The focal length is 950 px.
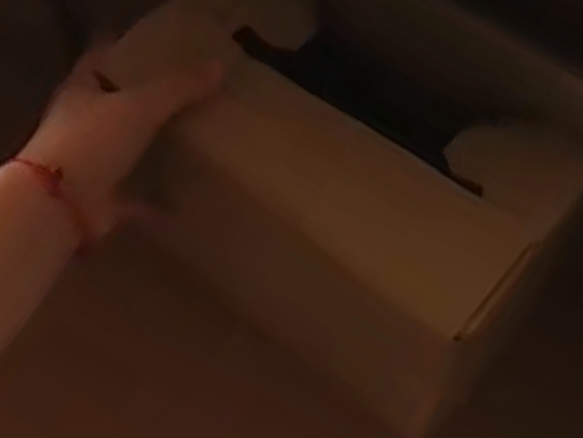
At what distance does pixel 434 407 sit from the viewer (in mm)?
581

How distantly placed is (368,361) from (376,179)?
180mm

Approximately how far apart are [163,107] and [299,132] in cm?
6.7

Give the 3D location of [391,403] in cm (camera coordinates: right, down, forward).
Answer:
(6.2, 11.5, 59.1)

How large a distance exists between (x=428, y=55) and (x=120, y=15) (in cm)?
17.1

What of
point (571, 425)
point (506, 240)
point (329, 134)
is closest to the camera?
point (506, 240)

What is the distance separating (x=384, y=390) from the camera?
1.945ft

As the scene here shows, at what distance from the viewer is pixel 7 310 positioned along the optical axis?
39.2 centimetres

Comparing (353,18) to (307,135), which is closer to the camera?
(307,135)

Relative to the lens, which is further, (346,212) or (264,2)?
(264,2)

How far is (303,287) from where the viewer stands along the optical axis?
1.974 ft

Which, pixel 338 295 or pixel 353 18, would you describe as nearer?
pixel 353 18

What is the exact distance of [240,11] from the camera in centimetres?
50.4

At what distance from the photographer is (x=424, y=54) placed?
20.47 inches

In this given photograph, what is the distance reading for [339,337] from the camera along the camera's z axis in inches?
23.63

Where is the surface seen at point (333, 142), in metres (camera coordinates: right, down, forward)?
(0.021, -0.038, 0.468)

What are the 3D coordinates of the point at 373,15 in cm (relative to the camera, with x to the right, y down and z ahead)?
(4.5, -11.0, 51.3)

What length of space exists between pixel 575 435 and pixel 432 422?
0.278 feet

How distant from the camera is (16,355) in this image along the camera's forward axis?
0.56 m

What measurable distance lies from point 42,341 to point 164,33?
0.20m

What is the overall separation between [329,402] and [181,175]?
0.555ft

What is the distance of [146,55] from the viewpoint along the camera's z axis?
0.47m

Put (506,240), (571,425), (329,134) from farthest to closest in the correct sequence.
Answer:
(571,425)
(329,134)
(506,240)
